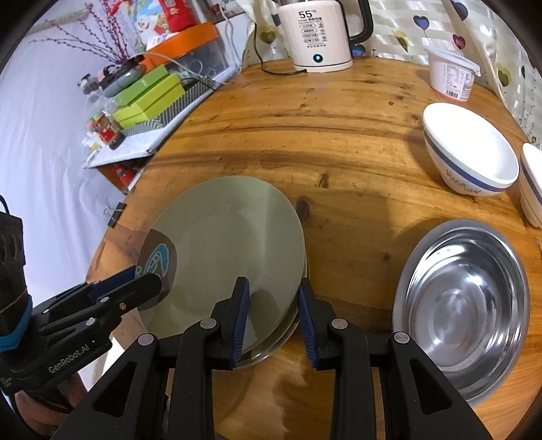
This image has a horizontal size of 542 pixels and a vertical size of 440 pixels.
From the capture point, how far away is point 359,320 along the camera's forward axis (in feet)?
0.43

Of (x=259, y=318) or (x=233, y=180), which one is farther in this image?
(x=233, y=180)

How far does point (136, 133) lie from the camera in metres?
0.50

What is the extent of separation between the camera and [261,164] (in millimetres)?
237

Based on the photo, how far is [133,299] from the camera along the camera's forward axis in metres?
0.12

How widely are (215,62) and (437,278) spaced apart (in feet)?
2.68

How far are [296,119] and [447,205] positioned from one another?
224mm

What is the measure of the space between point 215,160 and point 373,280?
242 mm

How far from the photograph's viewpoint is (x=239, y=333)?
0.265 ft

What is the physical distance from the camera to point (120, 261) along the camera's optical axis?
0.783 feet

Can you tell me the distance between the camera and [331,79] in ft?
1.04

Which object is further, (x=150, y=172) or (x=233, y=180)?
(x=150, y=172)

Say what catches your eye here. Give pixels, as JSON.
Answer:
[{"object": "steel bowl", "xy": [464, 308]}, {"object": "banded white bowl", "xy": [471, 152]}]

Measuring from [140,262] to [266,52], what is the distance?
2.327ft

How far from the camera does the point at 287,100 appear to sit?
30.6 cm

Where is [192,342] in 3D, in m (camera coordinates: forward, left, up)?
(0.065, 0.029, -0.042)

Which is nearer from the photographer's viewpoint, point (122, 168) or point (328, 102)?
point (328, 102)

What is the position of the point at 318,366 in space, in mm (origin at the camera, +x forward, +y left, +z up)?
(65, -18, -51)
